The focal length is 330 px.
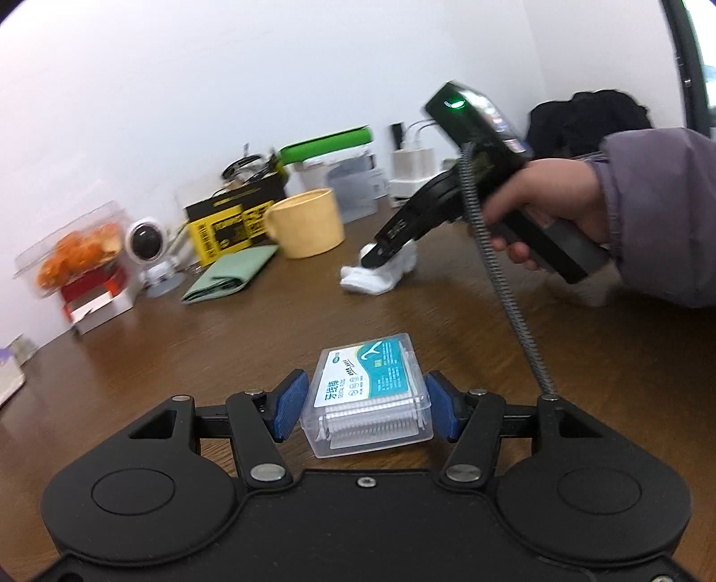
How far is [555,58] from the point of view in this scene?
2.897ft

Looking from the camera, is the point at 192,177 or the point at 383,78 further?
the point at 383,78

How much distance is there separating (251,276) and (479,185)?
321 mm

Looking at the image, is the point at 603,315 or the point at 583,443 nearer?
the point at 583,443

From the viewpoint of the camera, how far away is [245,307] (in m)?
0.368

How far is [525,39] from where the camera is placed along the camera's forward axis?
35.04 inches

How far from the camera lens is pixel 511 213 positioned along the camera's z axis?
0.222 m

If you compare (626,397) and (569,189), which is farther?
(569,189)

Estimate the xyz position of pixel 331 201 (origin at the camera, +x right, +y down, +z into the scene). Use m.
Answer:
(-0.054, -0.136, 0.464)

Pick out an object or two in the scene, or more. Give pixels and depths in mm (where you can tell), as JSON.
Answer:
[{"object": "clear floss container", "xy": [368, 394]}, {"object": "table", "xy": [134, 358], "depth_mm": 318}]

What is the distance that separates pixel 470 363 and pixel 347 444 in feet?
0.356

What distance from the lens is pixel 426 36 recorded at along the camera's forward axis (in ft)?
2.351

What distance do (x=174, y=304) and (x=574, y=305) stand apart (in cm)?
49.6

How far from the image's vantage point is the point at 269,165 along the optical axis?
1.956 ft

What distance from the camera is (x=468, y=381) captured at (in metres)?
0.197

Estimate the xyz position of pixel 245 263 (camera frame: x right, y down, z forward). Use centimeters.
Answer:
(-17.9, -4.7, 45.9)

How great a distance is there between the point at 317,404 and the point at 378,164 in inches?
29.03

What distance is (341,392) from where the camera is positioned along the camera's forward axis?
145 mm
